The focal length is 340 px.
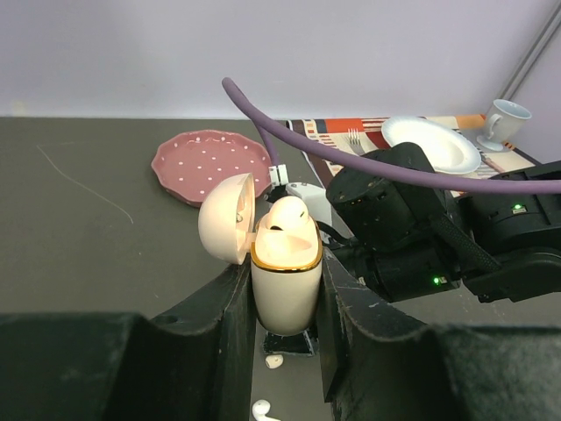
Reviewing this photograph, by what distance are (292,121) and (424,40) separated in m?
0.345

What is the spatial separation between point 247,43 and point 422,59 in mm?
407

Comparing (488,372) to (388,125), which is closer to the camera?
(488,372)

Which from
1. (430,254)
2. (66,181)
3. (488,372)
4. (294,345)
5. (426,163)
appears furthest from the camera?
(66,181)

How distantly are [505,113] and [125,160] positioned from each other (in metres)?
0.786

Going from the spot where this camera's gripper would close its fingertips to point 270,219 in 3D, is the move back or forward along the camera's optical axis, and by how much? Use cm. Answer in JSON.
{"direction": "back", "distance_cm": 2.8}

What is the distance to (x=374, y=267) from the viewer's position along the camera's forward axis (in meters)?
0.270

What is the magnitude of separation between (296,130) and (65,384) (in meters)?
0.705

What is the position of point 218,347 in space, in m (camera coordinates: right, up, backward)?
(-0.012, -0.026, -0.064)

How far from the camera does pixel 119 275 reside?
406 mm

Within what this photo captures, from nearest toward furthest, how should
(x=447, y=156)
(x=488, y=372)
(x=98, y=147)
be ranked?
1. (x=488, y=372)
2. (x=98, y=147)
3. (x=447, y=156)

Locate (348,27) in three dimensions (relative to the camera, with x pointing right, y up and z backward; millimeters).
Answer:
(126, 364, -676)

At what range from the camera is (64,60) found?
576 millimetres

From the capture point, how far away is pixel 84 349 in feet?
0.105

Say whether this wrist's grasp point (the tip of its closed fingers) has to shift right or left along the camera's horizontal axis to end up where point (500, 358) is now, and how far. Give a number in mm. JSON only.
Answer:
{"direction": "right", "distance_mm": 19}

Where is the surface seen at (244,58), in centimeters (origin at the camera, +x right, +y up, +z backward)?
(-7.9, 29.5, -66.0)

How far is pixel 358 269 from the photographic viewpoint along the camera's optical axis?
0.279 meters

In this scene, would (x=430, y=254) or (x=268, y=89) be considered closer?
(x=430, y=254)

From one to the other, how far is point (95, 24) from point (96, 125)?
0.166 m

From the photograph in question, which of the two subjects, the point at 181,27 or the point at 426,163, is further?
the point at 181,27

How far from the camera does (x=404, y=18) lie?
0.695 metres

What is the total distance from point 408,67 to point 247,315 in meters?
0.819

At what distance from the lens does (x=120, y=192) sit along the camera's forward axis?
1.656ft

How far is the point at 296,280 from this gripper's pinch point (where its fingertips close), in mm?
48

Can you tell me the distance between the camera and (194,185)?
0.529 metres

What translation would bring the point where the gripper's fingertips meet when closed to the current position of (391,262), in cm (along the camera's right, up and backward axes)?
(8.0, -2.0, -11.0)

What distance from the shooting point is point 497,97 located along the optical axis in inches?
35.97
